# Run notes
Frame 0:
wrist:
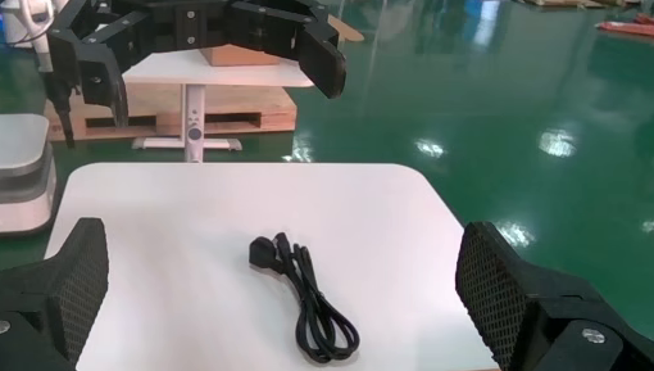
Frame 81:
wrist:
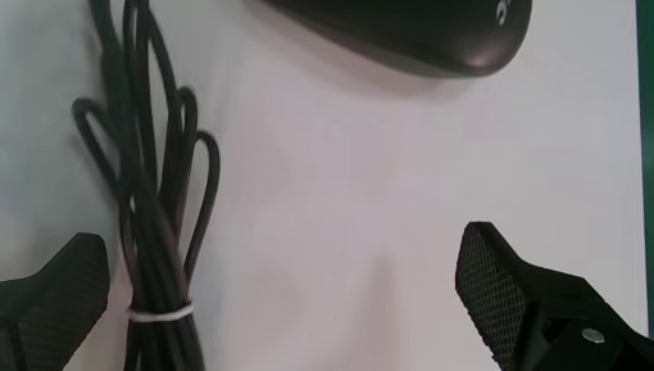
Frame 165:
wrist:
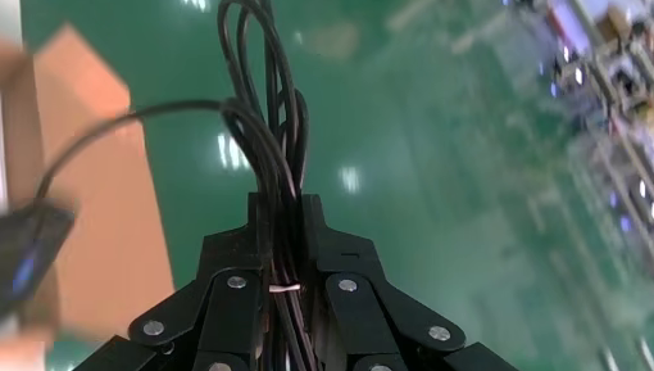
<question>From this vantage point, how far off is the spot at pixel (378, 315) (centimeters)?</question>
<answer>10.6</answer>
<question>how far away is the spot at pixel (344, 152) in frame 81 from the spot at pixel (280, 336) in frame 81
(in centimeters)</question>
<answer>7.0</answer>
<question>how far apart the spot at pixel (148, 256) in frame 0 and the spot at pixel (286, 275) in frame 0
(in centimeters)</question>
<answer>18.6</answer>
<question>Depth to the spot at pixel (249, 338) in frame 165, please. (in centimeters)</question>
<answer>9.6</answer>
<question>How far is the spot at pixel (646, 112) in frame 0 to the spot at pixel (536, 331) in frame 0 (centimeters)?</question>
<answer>366.6</answer>
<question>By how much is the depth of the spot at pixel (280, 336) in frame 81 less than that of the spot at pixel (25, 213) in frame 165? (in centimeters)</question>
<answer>16.7</answer>
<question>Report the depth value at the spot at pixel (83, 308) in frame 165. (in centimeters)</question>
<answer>35.7</answer>
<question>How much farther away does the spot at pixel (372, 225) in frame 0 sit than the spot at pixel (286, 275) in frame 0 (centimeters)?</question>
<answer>10.6</answer>
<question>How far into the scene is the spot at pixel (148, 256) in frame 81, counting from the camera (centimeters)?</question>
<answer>15.2</answer>
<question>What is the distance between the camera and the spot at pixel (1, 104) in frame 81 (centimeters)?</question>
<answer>15.4</answer>
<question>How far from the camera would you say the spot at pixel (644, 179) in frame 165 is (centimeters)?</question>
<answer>501.3</answer>
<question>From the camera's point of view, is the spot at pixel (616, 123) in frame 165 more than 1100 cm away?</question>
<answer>no</answer>
